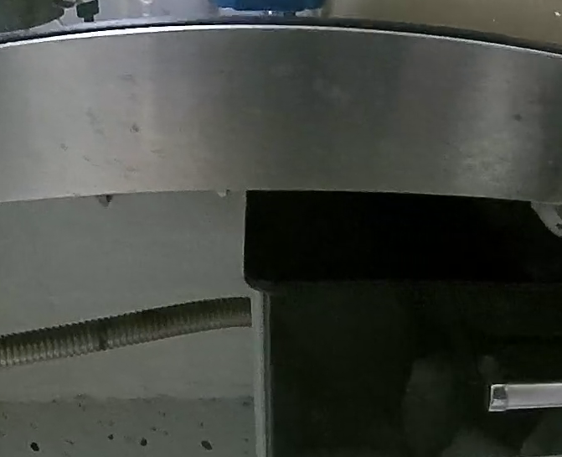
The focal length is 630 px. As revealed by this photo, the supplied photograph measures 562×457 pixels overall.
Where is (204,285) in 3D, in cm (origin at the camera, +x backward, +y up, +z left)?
(-91.5, -8.1, 11.2)

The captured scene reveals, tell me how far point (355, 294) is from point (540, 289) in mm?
125

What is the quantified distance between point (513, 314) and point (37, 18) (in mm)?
335

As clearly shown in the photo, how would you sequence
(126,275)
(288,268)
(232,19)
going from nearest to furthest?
(232,19) → (288,268) → (126,275)

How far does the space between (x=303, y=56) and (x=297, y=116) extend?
0.98 inches

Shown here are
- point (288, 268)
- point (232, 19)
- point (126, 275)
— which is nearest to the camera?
point (232, 19)

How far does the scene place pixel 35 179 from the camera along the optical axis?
0.833 ft

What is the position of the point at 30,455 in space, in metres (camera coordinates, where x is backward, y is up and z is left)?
(-0.965, -0.366, 0.440)

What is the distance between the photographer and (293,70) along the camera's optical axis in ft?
0.76

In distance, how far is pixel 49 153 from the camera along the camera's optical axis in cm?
24.7

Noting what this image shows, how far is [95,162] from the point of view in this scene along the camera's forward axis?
25.1cm

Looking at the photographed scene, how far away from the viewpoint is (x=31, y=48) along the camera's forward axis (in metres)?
0.22

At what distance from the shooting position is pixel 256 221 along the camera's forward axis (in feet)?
1.42

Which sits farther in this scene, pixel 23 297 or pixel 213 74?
pixel 23 297

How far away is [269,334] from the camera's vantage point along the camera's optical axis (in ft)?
1.32

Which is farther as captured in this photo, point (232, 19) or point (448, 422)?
point (448, 422)

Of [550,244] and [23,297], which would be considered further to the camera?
[23,297]

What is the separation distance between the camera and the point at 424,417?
0.45 meters

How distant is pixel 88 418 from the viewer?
1.04 m

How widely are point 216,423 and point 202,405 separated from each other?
50 millimetres

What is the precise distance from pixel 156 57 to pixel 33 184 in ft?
0.26

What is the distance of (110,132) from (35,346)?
20.08 inches

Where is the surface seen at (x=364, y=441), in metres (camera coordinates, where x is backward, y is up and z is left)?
(-0.462, -0.164, -0.064)
